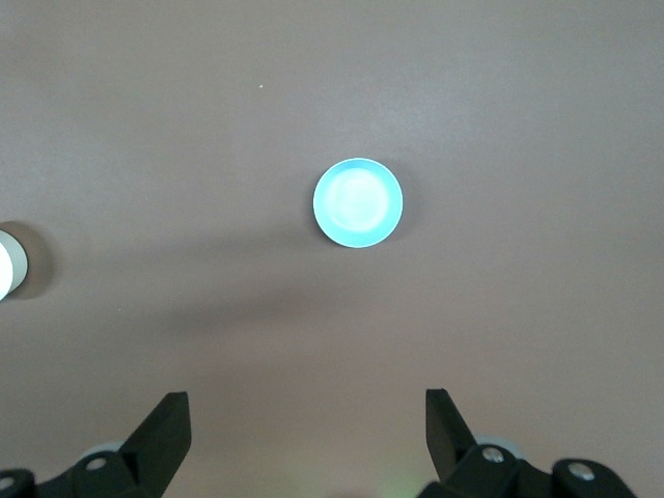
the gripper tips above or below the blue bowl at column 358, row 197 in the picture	below
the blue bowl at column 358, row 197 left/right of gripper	right
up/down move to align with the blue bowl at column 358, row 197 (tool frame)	up 8.7 cm
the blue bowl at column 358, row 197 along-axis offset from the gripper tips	42.4 cm
